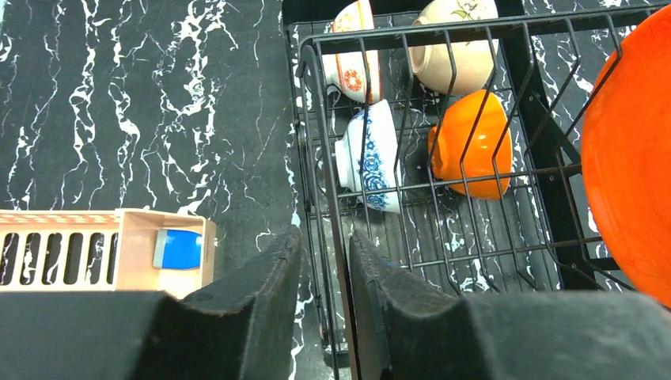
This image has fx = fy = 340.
Distance of the spot at [642, 89] from the lens? Reply in plain English.
Answer: The spot at [642, 89] has a depth from the camera of 16.8 centimeters.
Say the depth of the spot at [463, 25]. Reply in plain English.
Answer: The spot at [463, 25] lies at roughly 18.2 centimeters from the camera.
what depth is the spot at [43, 169] at
Reply in plain English.
Answer: The spot at [43, 169] is at a depth of 40.7 centimeters.
Please tell me the depth of the spot at [74, 267] as seen from the camera. Reply in plain English.
Answer: The photo places the spot at [74, 267] at a depth of 38.4 centimeters.
please estimate depth for the spot at [407, 41]
Reply in plain English.
Answer: From the viewpoint of this photo, the spot at [407, 41] is 18.7 centimeters away.
